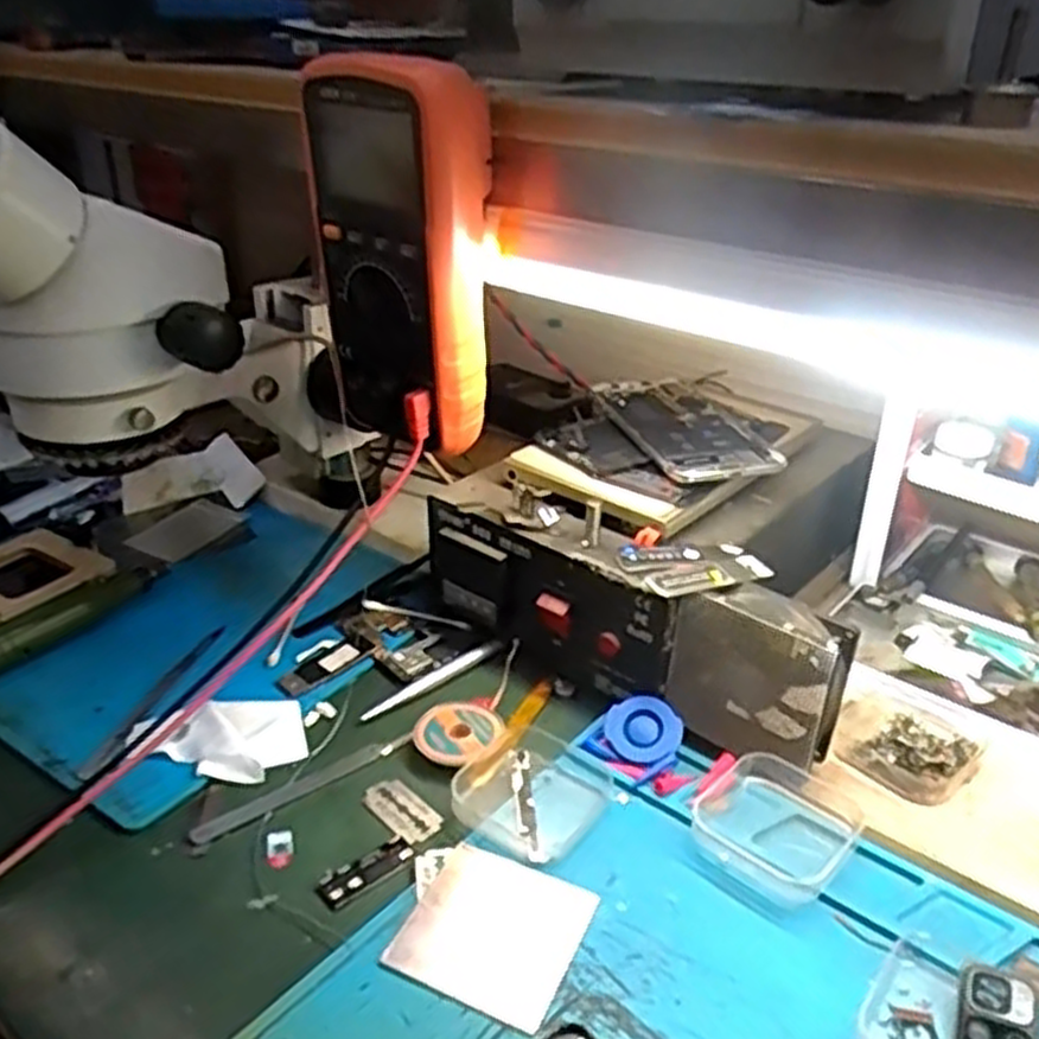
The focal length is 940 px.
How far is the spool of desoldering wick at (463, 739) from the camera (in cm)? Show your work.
Edge pixels: (412, 732), (502, 732)
Real span ≈ 4.7 cm
Apparent span = 502 - 412 = 90 px
Distance from the camera = focal length * real span / apparent span = 940 * 4.7 / 90 = 49.1 cm
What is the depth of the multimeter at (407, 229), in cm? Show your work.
Edge pixels: (394, 54), (394, 429)
Real span ≈ 18.2 cm
Apparent span = 429 - 54 = 375 px
Distance from the camera = focal length * real span / apparent span = 940 * 18.2 / 375 = 45.6 cm
